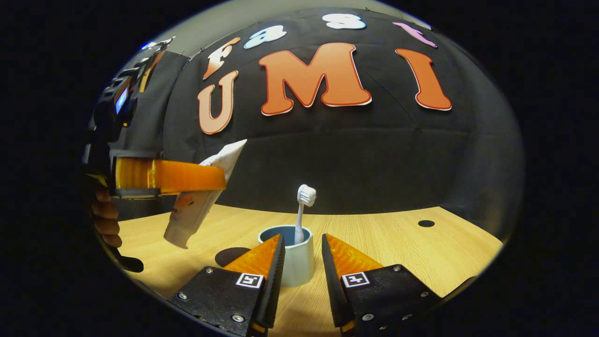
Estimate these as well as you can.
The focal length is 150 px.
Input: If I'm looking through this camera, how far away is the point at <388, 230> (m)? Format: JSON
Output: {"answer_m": 0.312}
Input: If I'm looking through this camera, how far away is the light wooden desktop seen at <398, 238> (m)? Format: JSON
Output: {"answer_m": 0.261}
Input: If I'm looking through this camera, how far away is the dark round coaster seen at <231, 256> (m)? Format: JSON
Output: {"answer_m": 0.234}
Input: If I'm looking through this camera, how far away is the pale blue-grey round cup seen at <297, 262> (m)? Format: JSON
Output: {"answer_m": 0.162}
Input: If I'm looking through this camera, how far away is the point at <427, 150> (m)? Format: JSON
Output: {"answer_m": 0.338}
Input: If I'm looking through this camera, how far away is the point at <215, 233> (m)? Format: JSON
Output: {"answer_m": 0.335}
